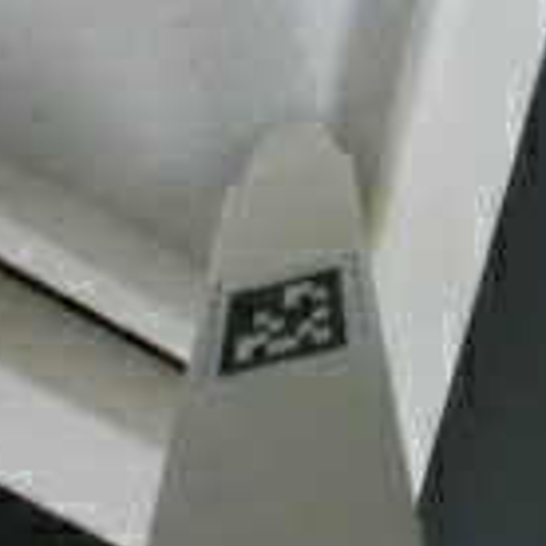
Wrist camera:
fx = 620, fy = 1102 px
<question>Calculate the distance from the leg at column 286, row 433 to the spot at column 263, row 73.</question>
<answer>11.0 cm</answer>
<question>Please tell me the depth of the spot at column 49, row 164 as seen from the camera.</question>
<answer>18.8 cm</answer>
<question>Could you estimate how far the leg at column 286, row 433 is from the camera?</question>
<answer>7.9 cm</answer>
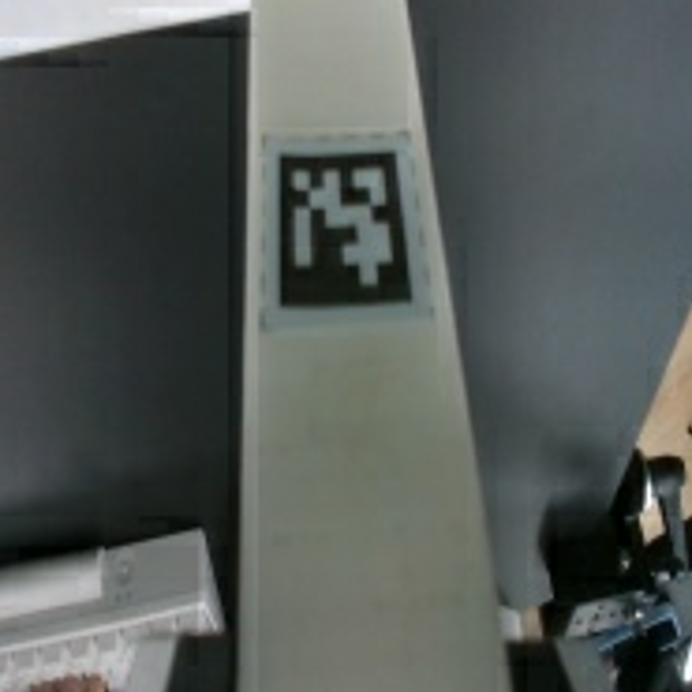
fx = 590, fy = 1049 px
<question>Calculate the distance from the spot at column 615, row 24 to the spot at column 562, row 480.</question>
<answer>25.4 cm</answer>
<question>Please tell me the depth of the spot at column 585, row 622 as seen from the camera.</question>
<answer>51.0 cm</answer>
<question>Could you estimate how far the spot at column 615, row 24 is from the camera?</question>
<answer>27.1 cm</answer>
